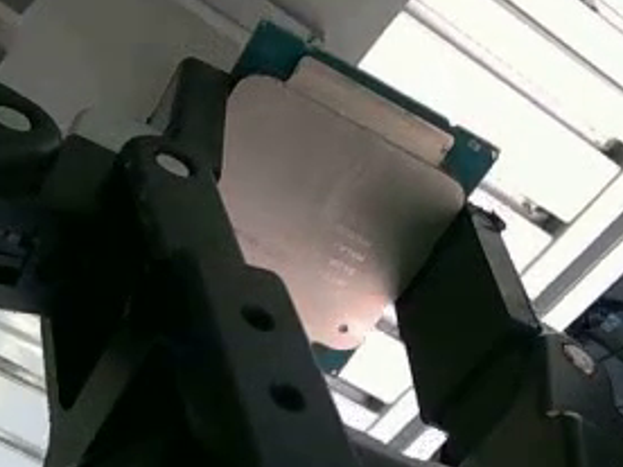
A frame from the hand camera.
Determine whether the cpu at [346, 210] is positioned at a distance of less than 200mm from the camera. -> Yes.
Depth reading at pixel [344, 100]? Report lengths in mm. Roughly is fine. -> 138mm.
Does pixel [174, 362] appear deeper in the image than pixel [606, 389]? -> No.
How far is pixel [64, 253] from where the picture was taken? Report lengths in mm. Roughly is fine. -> 105mm.
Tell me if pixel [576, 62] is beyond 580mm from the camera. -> No.
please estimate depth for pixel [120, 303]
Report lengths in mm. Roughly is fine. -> 100mm.
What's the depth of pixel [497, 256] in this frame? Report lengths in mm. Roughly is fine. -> 139mm.
